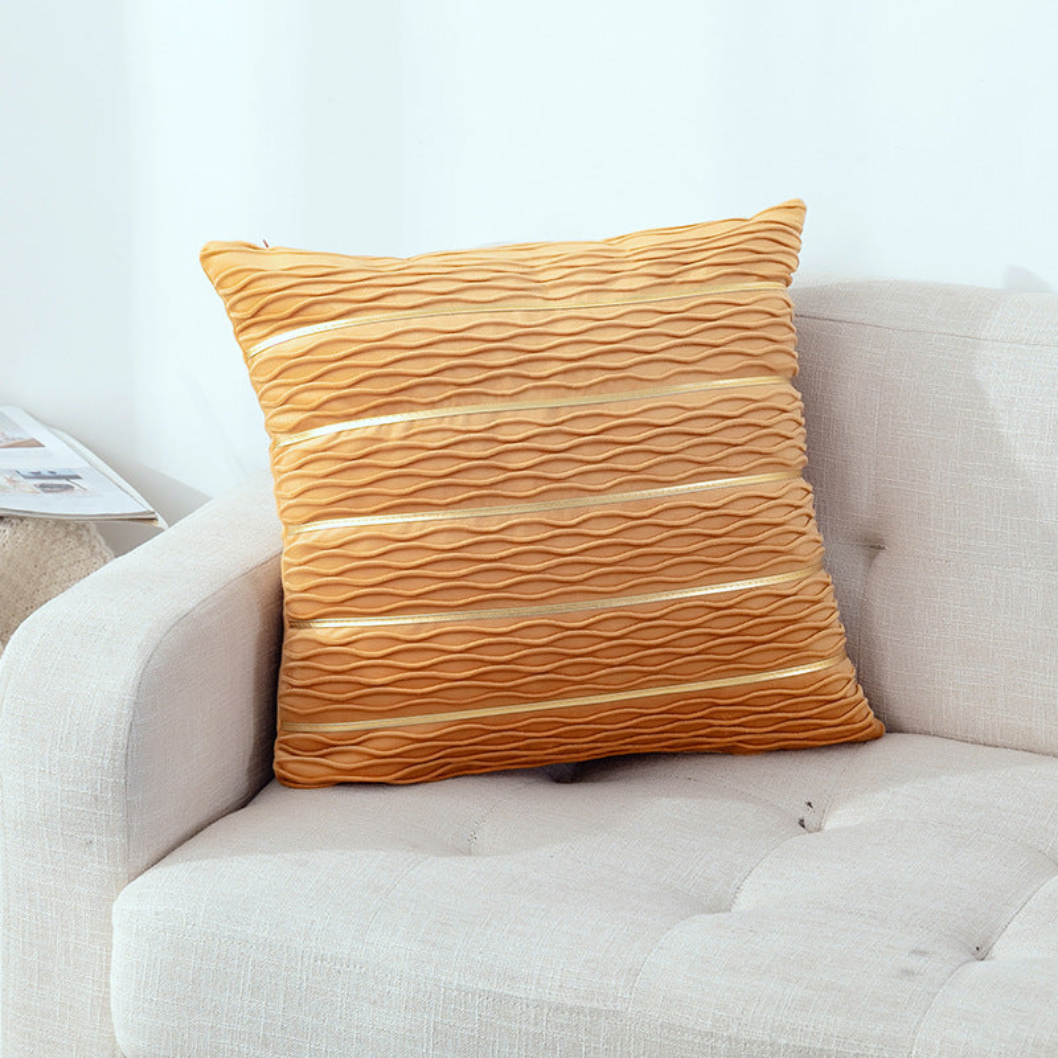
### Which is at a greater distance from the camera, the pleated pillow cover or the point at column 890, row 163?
The point at column 890, row 163

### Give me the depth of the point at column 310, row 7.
6.8 ft

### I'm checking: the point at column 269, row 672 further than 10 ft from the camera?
No

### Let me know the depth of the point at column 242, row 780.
5.5 ft

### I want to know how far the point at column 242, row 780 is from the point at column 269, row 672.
0.3 ft

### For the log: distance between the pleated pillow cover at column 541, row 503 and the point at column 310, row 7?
2.1 ft

